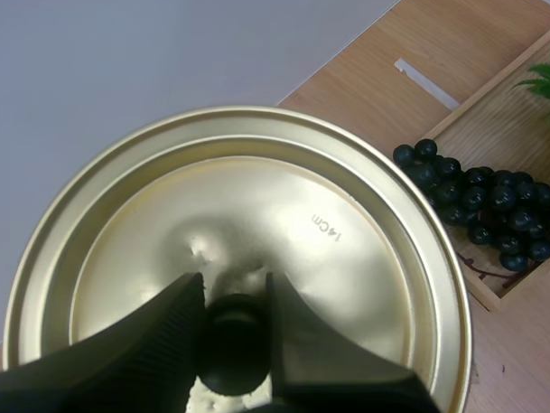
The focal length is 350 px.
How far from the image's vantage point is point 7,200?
384 millimetres

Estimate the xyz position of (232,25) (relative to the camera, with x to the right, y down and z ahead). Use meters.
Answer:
(-0.045, -0.193, 0.371)

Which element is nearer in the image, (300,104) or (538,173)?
(538,173)

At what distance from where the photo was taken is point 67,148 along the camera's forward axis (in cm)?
39.5

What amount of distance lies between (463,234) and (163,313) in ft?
1.051

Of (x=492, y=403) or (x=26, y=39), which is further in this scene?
(x=26, y=39)

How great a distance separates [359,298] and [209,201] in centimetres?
7.3

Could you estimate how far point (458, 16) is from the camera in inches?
15.83

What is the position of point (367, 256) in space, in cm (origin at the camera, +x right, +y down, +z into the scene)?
(3.8, 2.0, 14.4)

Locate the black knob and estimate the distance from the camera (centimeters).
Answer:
(235, 346), 11.4 centimeters

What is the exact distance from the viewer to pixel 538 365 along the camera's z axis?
30.3 centimetres

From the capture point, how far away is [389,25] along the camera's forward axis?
1.368ft

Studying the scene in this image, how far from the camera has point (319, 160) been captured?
5.71 inches

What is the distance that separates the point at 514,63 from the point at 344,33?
180 mm

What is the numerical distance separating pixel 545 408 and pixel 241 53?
17.21 inches

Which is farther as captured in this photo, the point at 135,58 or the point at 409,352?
the point at 135,58

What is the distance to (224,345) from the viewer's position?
11.5cm

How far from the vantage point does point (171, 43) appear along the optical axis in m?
0.384

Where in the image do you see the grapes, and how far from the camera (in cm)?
(486, 201), 29.6 cm
